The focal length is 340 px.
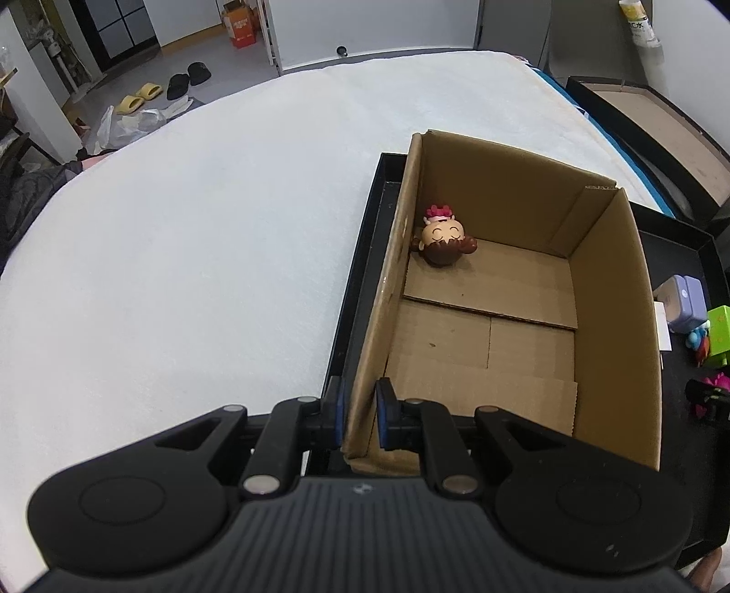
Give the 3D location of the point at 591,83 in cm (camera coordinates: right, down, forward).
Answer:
(41.0, -39.1, 40.0)

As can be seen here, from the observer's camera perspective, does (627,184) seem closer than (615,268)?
No

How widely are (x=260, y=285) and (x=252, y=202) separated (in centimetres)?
9.0

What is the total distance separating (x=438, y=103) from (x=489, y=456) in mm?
386

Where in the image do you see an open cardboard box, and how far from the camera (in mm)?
(602, 292), 177 mm

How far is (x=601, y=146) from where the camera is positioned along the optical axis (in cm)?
30.3

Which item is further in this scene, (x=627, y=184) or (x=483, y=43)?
(x=483, y=43)

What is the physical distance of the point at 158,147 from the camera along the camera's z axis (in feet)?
1.15

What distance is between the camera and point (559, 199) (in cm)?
19.1

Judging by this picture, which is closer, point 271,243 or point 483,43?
point 271,243

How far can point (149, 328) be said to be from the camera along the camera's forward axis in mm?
238

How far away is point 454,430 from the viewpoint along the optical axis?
0.08 metres

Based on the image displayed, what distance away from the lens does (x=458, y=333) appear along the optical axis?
0.21 metres

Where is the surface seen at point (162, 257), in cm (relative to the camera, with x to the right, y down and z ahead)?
(-18.0, -4.2, 26.9)

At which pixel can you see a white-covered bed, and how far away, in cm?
(205,227), 27.8 cm

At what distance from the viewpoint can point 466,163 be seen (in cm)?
19.2

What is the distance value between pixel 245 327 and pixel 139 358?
0.10 m

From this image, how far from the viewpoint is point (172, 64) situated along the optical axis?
139.2cm

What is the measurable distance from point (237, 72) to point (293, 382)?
157.7 cm
